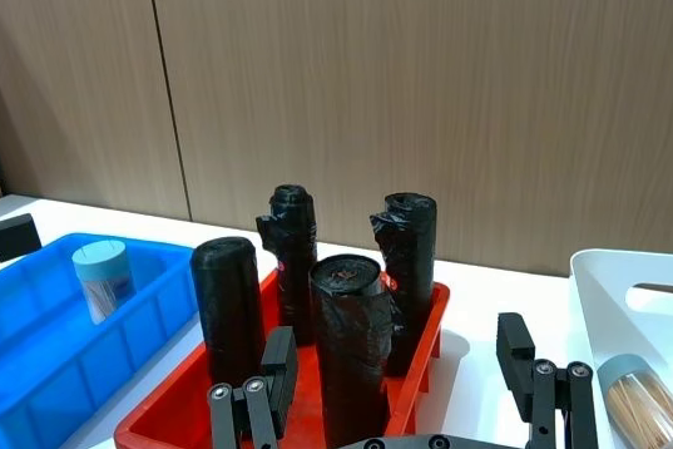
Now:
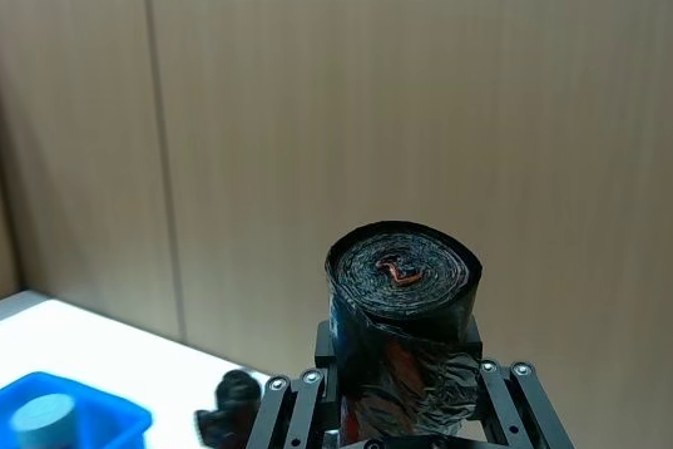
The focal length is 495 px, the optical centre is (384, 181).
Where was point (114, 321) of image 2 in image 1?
[115, 211]
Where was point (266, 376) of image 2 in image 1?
hidden
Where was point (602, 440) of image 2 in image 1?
[576, 239]
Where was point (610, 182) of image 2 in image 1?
[585, 14]
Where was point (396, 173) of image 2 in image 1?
[398, 26]
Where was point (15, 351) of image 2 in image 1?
hidden
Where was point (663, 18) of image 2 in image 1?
out of view
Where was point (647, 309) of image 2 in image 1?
[613, 121]
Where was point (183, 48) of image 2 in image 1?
out of view
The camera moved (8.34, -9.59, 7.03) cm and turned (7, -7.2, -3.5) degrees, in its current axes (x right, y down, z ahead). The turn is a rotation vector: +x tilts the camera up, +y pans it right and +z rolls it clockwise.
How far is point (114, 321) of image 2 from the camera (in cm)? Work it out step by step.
Same point in image 1: (115, 211)
Lens distortion: small
With the camera's turn undone = (115, 211) rotated by (-7, 7.2, 3.5) degrees = (185, 255)
Disparity in x = 185 - 114 = 71 px
Pixels from centre = 185 - 384 = -199 px
Depth = (focal length * move right - pixels from centre * move ahead) / disparity = (495 * 8.34 - (-199) * 7.03) / 71 = (4128.3 - (-1398.97)) / 71 = 5527.27 / 71 = 77.8 cm
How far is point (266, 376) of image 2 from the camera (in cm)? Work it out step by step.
Same point in image 1: hidden, so can't triangulate
Depth by eye: about 65.1 cm
